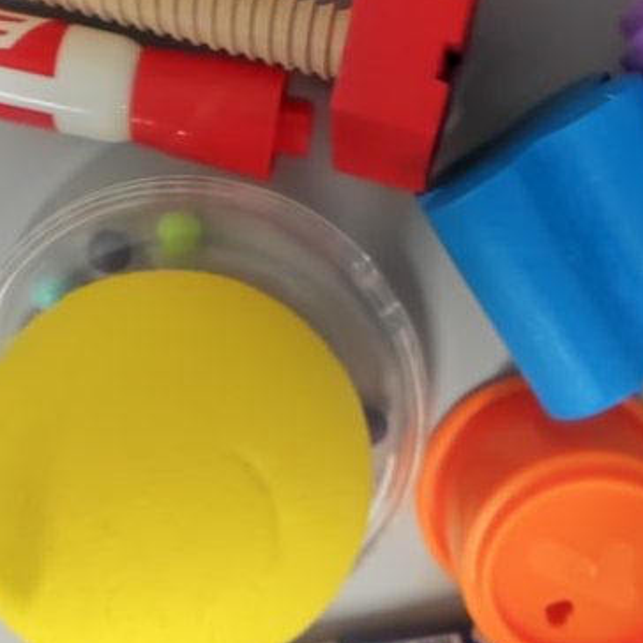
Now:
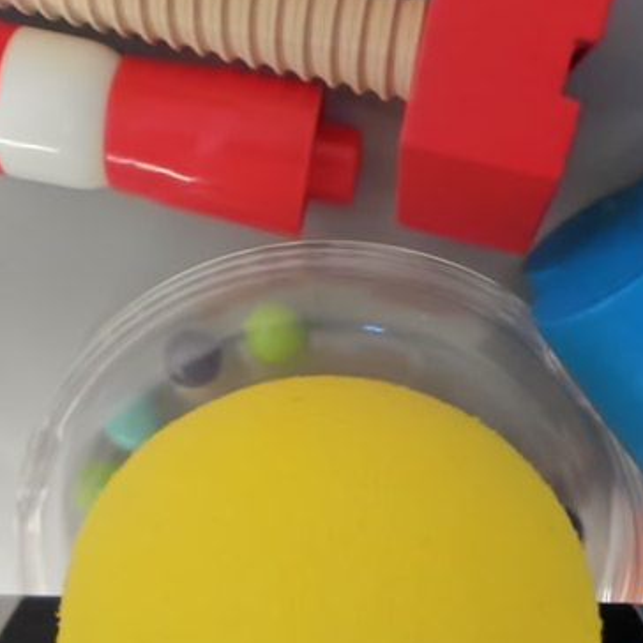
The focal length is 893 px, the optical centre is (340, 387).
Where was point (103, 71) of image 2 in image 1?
[131, 57]
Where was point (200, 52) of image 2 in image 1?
[196, 43]
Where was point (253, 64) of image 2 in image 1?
[233, 53]
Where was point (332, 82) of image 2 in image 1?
[289, 66]
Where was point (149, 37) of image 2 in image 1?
[160, 32]
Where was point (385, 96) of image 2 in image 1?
[325, 76]
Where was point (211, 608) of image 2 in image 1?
[204, 399]
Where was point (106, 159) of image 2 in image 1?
[131, 120]
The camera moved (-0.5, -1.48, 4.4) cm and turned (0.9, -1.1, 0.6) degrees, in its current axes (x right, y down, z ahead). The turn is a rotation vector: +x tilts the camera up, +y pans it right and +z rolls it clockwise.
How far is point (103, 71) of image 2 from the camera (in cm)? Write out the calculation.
Match in image 1: (131, 57)
Lens distortion: small
Corrected for the turn = (131, 57) rotated by (-0.9, 1.1, -0.6) degrees = (147, 76)
Parallax in x = 147 - 103 = 44 px
Pixels from centre = 147 - 340 = -193 px
Depth = (focal length · move right - pixels from centre · move ahead) / parallax = (893 · (-0.5) - (-193) · 4.4) / 44 = (-446.5 - (-849.2)) / 44 = 402.7 / 44 = 9.2 cm
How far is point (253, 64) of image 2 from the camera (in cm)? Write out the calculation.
Match in image 1: (233, 53)
Lens distortion: small
Corrected for the turn = (233, 53) rotated by (-0.9, 1.1, -0.6) degrees = (248, 71)
Parallax in y = 71 - 64 = 7 px, too small to triangulate
Estimated depth ≈ 10.0 cm
